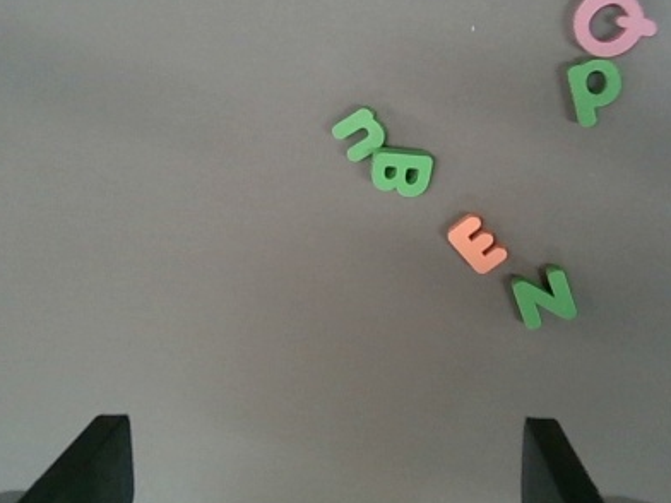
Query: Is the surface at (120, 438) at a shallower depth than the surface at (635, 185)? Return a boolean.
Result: True
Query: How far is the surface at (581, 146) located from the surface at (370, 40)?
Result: 12.5 cm
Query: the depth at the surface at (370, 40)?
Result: 33.9 cm
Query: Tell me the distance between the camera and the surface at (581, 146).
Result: 34.5 cm
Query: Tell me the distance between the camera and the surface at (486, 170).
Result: 35.8 cm
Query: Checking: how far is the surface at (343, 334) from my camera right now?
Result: 41.1 cm
